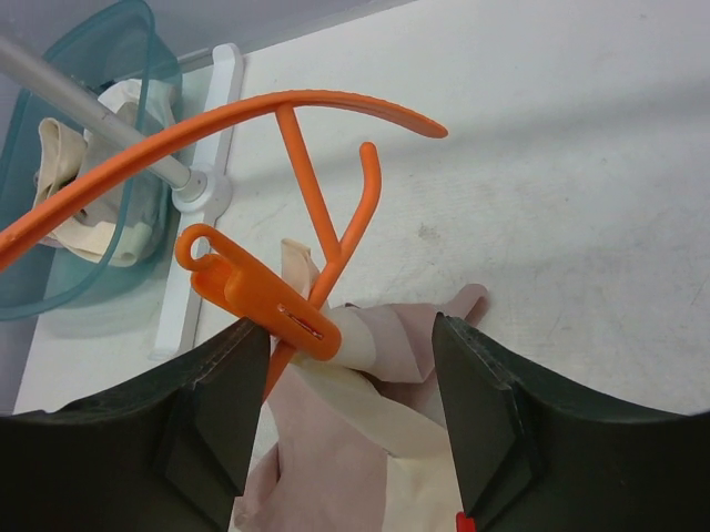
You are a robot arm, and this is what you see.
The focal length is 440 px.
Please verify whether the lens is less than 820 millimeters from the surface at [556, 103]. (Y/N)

Y

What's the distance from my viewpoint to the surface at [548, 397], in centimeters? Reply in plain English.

The camera is separated from the surface at [548, 397] by 7.5 centimeters.

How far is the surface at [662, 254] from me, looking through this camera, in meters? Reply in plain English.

Seen from the camera, the surface at [662, 254] lies at a depth of 0.290 meters.

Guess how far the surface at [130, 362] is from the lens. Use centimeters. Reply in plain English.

From the viewpoint of this photo, the surface at [130, 362] is 44.6 centimeters away.

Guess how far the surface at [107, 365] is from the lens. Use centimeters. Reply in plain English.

Looking through the camera, the surface at [107, 365] is about 45.8 centimeters away.

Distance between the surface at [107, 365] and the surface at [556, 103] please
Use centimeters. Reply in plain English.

The vector from the surface at [107, 365] to the surface at [556, 103] has a length of 49.9 centimeters.

